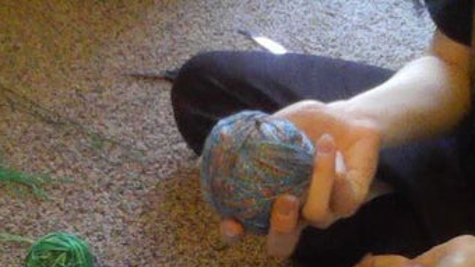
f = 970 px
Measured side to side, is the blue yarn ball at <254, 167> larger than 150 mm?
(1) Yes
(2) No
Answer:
(2)
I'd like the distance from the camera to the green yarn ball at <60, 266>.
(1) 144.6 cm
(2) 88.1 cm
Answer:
(2)
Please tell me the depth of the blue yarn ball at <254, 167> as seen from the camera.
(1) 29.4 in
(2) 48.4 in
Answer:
(1)
